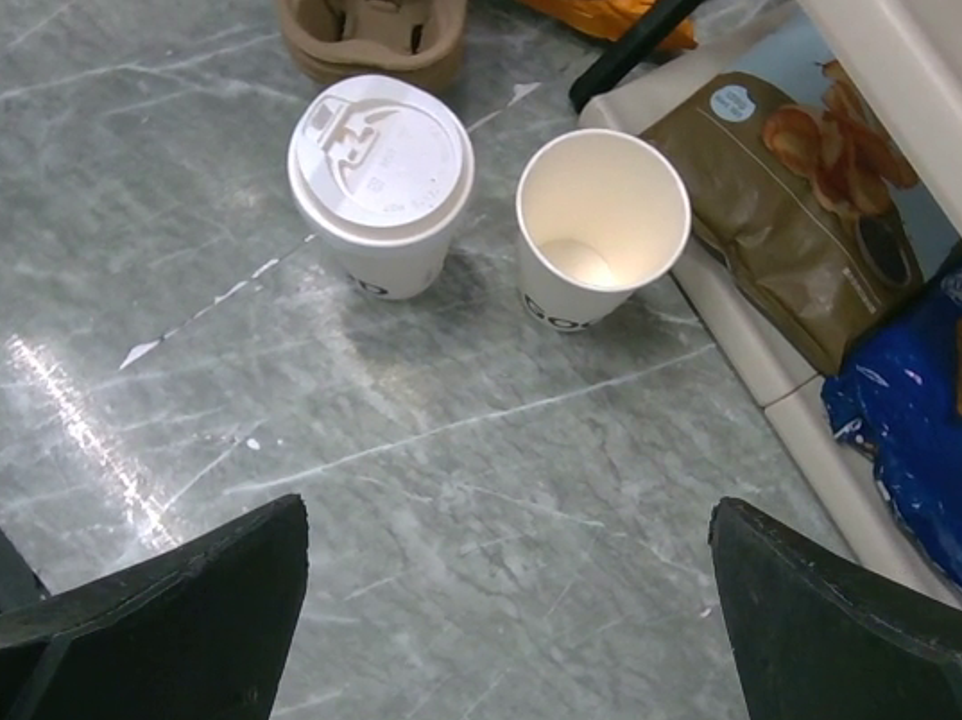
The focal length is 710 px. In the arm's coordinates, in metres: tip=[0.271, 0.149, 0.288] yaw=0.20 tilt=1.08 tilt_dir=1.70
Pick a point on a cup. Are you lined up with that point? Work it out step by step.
Cup: at (380, 160)
Where the gripper would land if it went straight down: (468, 549)
Gap right in the picture ~ -0.049 m
Gap up in the picture ~ 0.178 m
Picture right, in the arm's axes = (cos(yaw), sin(yaw)) = (cos(0.20), sin(0.20)) = (0.980, 0.199)
Picture up, in the arm's axes = (-sin(yaw), cos(yaw)) = (-0.199, 0.980)
Move = gap right * picture right + gap up * picture up = -0.049 * (0.980, 0.199) + 0.178 * (-0.199, 0.980) = (-0.083, 0.165) m
Target = tip + move = (0.271, 0.149) + (-0.083, 0.165) = (0.188, 0.314) m
Distance to move = sqrt((-0.083)**2 + 0.165**2) = 0.185 m
Lined up (within 0.02 m)? 0.185 >= 0.02, so no
